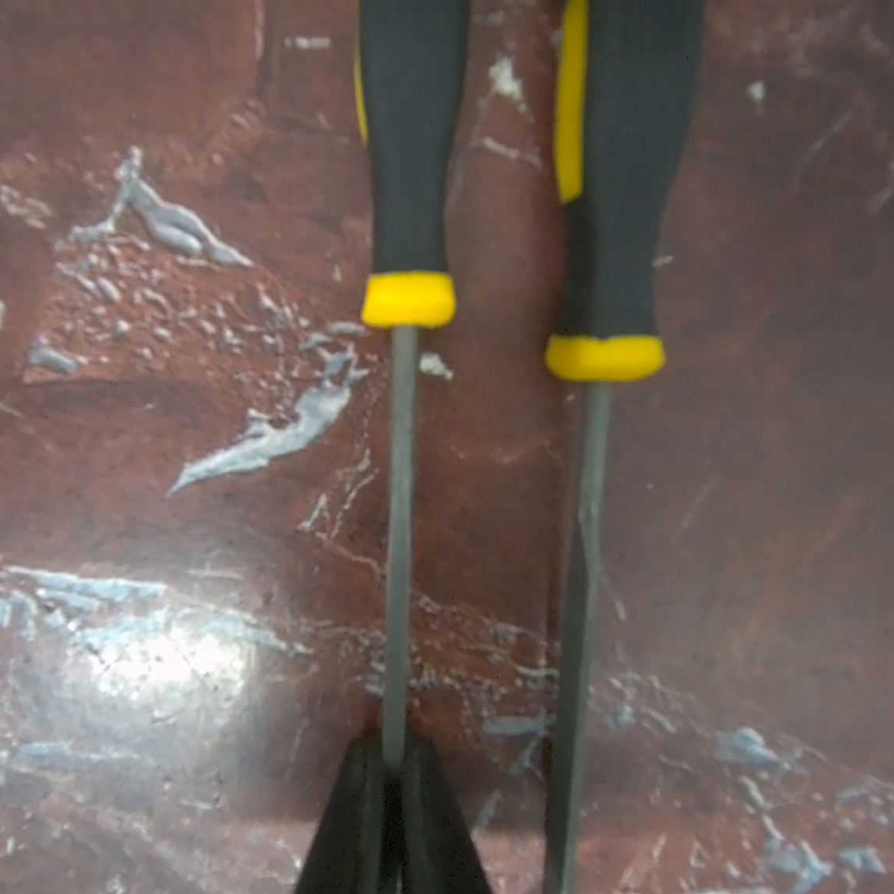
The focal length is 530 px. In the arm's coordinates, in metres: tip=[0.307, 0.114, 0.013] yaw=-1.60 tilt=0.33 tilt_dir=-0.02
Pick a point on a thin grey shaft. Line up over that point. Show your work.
Thin grey shaft: at (580, 596)
Going straight down, the gripper lands at: (390, 754)
Offset right in the image: about 0.031 m
Offset up in the image: about 0.032 m
Image right, in the arm's axes = (cos(yaw), sin(yaw)) = (cos(-1.60), sin(-1.60)) = (-0.029, -1.000)
Image up, in the arm's axes = (-sin(yaw), cos(yaw)) = (1.000, -0.029)
Move = offset right * image right + offset up * image up = 0.031 * (-0.029, -1.000) + 0.032 * (1.000, -0.029) = (0.031, -0.032) m
New position = tip + move = (0.307, 0.114) + (0.031, -0.032) = (0.338, 0.082) m
Distance to move = sqrt(0.031^2 + (-0.032)^2) = 0.045 m
Lined up before the move (within 0.02 m)? 0.045 >= 0.02, so no
